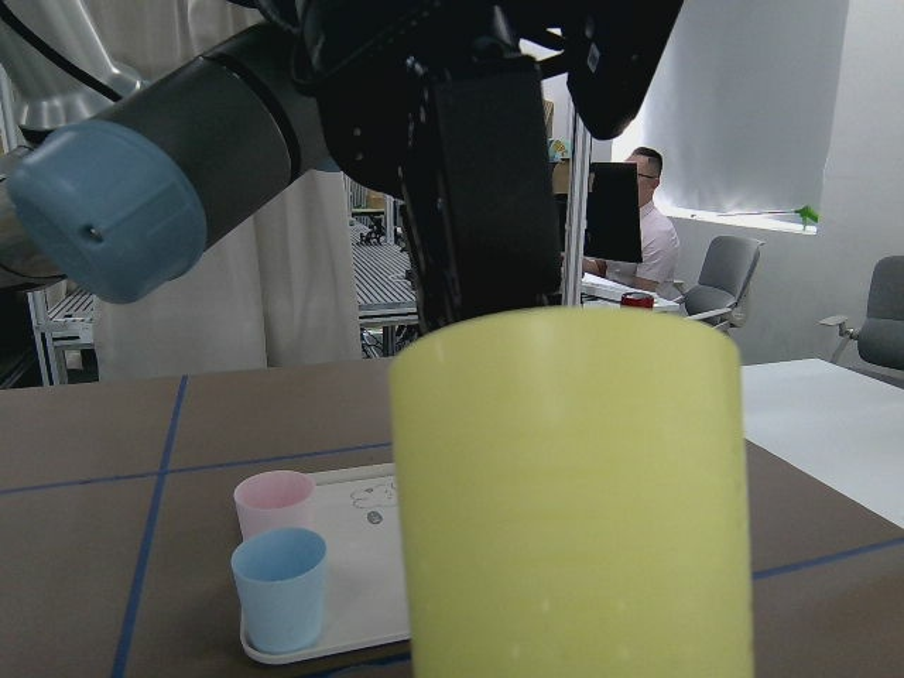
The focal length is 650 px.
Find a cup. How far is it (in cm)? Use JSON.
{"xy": [280, 564], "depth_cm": 56.5}
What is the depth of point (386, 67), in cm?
22.0
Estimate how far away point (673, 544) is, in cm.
11.2
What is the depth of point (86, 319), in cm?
176.2
